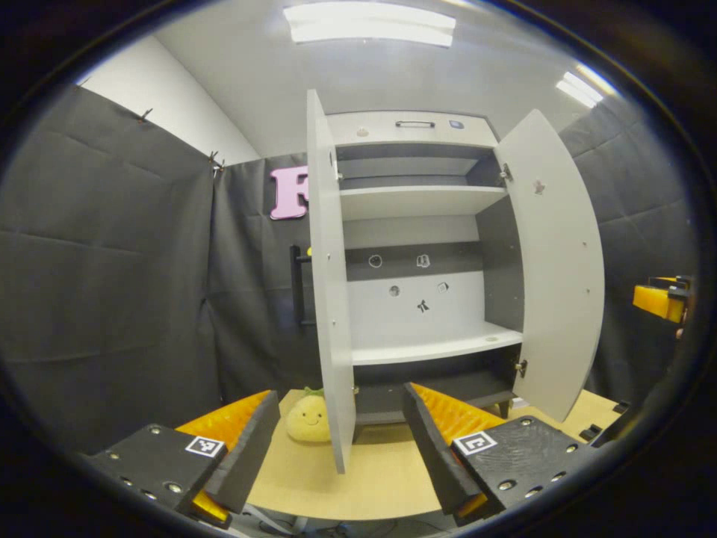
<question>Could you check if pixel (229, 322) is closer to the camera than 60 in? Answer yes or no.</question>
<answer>Yes</answer>
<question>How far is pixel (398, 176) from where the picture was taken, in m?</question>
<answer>0.827</answer>
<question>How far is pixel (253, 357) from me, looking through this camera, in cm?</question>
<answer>98.5</answer>
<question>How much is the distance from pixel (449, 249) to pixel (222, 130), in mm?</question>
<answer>1973</answer>
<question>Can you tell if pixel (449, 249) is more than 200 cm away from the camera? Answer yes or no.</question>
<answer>No</answer>
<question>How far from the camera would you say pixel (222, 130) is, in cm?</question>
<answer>141.9</answer>
